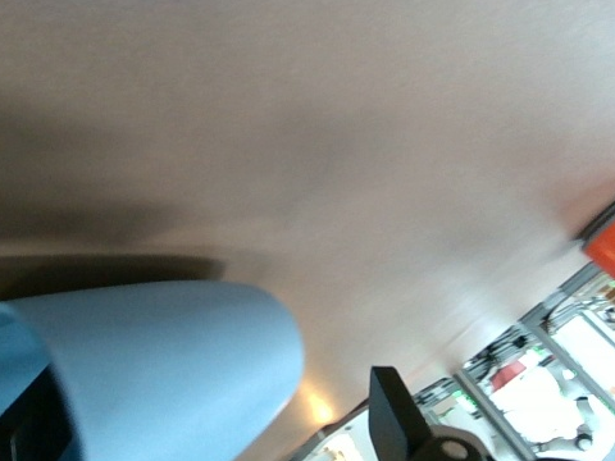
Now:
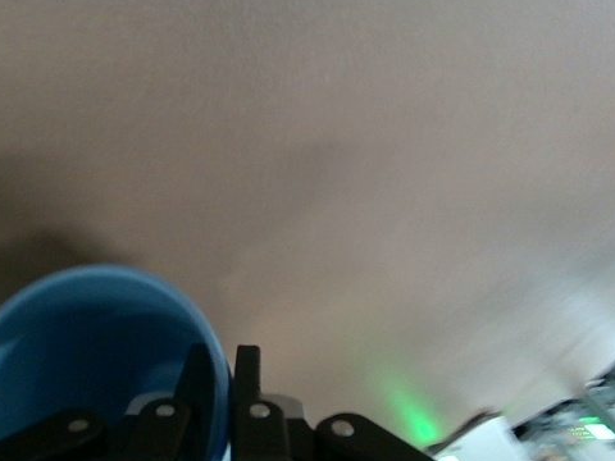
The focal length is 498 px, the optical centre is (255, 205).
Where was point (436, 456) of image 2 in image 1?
[330, 435]
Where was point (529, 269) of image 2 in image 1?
[438, 269]
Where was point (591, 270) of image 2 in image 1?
[486, 270]
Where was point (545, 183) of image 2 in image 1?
[467, 193]
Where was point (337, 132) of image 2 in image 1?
[295, 136]
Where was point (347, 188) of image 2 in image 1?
[295, 192]
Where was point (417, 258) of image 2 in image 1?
[346, 259]
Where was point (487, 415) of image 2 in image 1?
hidden
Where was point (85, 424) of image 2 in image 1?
on the gripper
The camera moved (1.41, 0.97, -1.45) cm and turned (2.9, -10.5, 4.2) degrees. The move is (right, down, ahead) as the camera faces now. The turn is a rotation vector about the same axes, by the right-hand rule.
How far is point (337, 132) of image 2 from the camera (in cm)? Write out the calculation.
Same point in image 1: (295, 136)
Lens distortion: small
Without the rotation = (295, 136) rotated by (-2.9, 10.5, -4.2) degrees = (384, 154)
Parallax in x = 384 - 337 = 47 px
Pixels from centre = 384 - 255 = 129 px
Depth = (focal length * move right - pixels from centre * move ahead) / parallax = (498 * 1.41 - 129 * (-1.45)) / 47 = (702.18 - (-187.05)) / 47 = 889.23 / 47 = 18.9 cm
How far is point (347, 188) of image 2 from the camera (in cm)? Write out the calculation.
Same point in image 1: (295, 192)
Lens distortion: small
Without the rotation = (295, 192) rotated by (-2.9, 10.5, -4.2) degrees = (389, 211)
Parallax in x = 389 - 347 = 42 px
Pixels from centre = 389 - 255 = 134 px
Depth = (focal length * move right - pixels from centre * move ahead) / parallax = (498 * 1.41 - 134 * (-1.45)) / 42 = (702.18 - (-194.3)) / 42 = 896.48 / 42 = 21.3 cm
